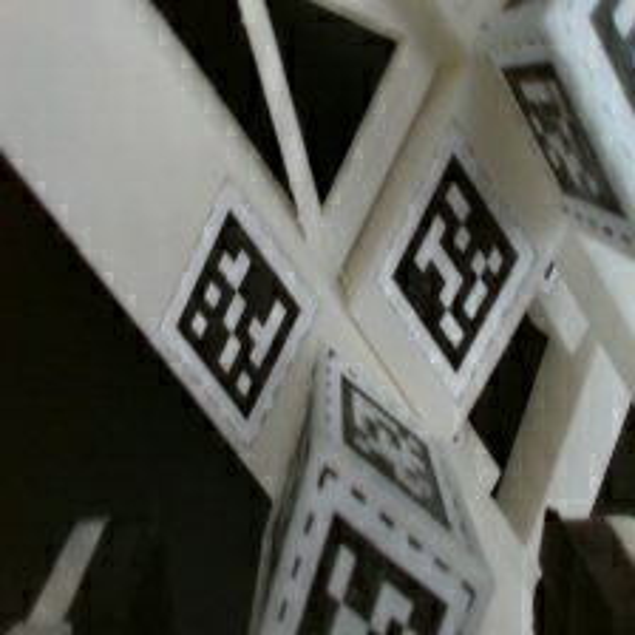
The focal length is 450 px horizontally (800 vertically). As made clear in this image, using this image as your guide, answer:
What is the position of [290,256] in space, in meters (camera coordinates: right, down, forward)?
(-0.007, -0.007, 0.102)

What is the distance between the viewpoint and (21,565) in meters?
0.216

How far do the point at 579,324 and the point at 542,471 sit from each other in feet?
0.135

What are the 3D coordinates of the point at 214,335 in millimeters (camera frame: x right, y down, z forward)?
(-25, 3, 105)

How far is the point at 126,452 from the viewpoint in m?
0.209

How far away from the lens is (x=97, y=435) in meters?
0.208

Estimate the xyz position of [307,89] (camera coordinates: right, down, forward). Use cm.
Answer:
(-0.6, -5.3, 18.9)

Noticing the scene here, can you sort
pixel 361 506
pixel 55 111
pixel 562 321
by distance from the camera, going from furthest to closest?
pixel 562 321 > pixel 55 111 > pixel 361 506

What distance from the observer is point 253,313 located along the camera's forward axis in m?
0.104

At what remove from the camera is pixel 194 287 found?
103 mm

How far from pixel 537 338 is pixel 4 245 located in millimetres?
241

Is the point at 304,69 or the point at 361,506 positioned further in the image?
the point at 304,69

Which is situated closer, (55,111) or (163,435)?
(55,111)

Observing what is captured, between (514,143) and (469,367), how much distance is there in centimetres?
3.0

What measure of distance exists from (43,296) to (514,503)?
0.220m

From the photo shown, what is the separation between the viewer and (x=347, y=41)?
0.187 m

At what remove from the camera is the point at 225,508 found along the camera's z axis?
0.215 metres

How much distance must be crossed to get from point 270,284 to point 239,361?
1.3 centimetres

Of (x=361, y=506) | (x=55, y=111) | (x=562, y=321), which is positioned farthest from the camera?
(x=562, y=321)

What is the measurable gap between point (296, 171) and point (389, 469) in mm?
50

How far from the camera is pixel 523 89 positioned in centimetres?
8.7

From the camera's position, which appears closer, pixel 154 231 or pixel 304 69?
pixel 154 231

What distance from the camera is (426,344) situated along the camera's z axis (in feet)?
0.348
